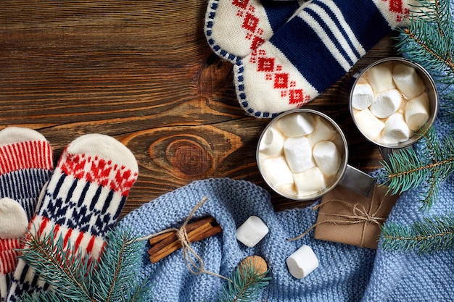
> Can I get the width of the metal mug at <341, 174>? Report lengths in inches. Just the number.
2.9
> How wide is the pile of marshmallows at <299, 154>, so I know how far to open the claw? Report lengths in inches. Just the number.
3.1
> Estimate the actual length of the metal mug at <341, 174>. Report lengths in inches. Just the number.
4.5
